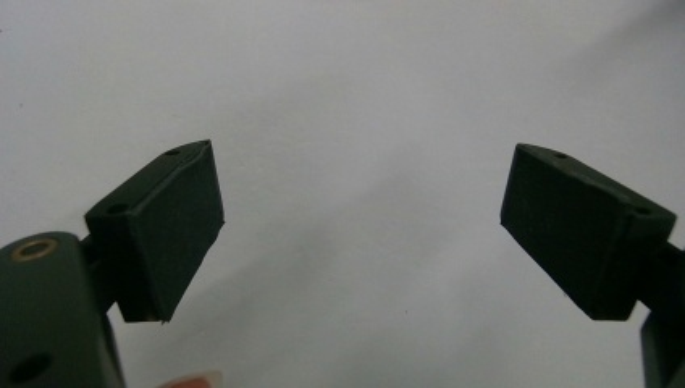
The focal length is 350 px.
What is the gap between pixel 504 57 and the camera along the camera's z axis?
20.8 cm

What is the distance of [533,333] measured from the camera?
0.463 ft

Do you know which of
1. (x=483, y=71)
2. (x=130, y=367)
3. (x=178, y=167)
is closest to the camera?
(x=178, y=167)

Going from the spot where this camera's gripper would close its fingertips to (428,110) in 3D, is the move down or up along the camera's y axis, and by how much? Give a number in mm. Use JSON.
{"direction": "up", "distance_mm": 39}

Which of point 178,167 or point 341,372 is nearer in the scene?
point 178,167

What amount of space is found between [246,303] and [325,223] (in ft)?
0.15

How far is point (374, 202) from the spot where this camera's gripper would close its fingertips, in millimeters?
51

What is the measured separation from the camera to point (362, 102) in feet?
0.59

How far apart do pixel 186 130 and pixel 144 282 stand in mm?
111

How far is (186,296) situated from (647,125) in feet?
0.83

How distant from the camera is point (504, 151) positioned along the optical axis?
17.9 centimetres

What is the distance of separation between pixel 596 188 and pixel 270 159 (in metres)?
0.12

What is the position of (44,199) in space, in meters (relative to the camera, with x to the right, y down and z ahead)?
(-0.120, 0.002, 0.140)

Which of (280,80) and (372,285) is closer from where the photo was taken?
(372,285)

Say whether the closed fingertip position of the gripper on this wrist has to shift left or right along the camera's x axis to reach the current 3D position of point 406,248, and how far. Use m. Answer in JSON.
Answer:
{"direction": "right", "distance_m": 0.023}

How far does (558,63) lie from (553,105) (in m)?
0.04

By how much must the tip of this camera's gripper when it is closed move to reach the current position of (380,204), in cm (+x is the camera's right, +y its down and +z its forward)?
(1.2, 0.9, 5.0)

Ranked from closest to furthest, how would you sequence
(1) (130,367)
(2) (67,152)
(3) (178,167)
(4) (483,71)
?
(3) (178,167) < (1) (130,367) < (2) (67,152) < (4) (483,71)

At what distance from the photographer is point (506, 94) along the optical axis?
19.5 cm

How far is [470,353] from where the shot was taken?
0.443 ft

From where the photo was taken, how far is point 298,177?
0.519 ft

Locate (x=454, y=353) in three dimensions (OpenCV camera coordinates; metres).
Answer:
(0.043, 0.061, 0.134)

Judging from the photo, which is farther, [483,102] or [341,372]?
[483,102]

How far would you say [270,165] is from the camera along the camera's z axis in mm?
159

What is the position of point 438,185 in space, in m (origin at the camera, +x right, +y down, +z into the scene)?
(0.045, -0.004, 0.165)

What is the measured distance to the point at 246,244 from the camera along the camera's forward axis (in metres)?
0.14
